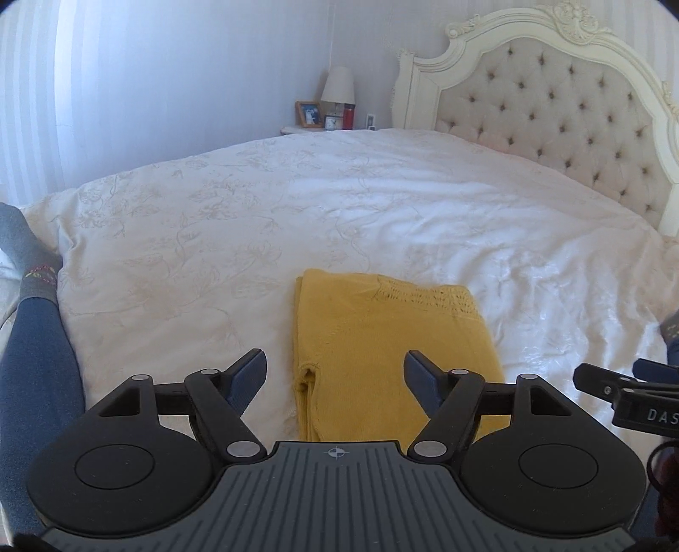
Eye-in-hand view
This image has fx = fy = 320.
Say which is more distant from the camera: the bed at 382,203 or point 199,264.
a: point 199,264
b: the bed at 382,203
b

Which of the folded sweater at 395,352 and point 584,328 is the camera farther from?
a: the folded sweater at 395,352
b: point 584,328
b

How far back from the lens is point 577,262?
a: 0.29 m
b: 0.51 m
b

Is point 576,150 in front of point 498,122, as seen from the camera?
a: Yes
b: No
a

